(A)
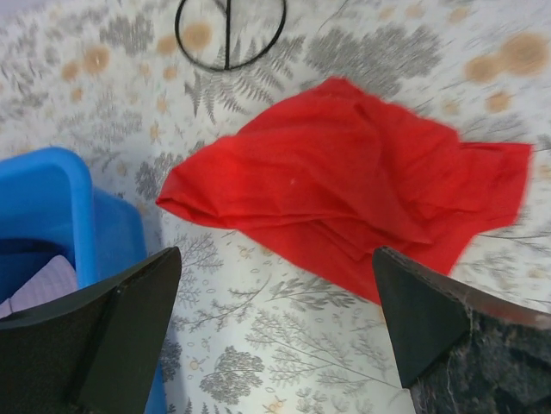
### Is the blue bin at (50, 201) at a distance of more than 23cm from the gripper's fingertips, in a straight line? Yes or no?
yes

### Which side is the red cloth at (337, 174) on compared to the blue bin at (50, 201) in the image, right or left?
right

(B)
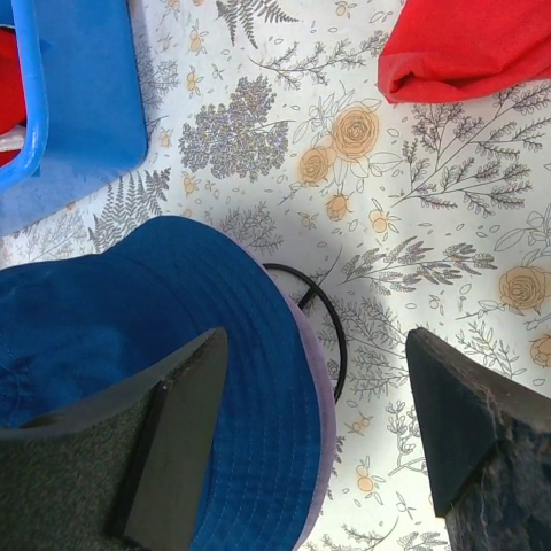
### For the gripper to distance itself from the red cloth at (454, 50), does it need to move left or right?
left

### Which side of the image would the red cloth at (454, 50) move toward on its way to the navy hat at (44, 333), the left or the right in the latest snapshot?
left

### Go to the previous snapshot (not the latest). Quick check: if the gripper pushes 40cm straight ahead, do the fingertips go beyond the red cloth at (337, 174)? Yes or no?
yes

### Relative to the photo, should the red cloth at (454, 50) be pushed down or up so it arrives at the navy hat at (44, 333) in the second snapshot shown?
down

